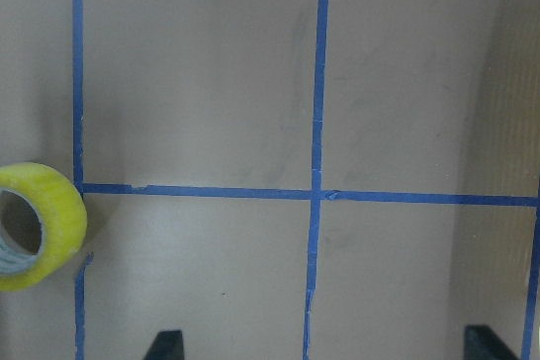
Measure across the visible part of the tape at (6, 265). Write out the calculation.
True size ≈ 11.2 cm
Edge pixels: (26, 163), (28, 285)
Apparent size = √((28 - 26)² + (285 - 163)²) = 122 px
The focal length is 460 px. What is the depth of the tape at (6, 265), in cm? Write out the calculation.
Depth = focal length · true size / apparent size = 460 · 11.2 / 122 = 42.2 cm
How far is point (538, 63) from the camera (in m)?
0.46
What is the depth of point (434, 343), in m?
0.49
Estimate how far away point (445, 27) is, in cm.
45.7
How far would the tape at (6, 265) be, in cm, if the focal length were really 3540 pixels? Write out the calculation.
Depth = focal length · true size / apparent size = 3540 · 11.2 / 122 = 325.0 cm
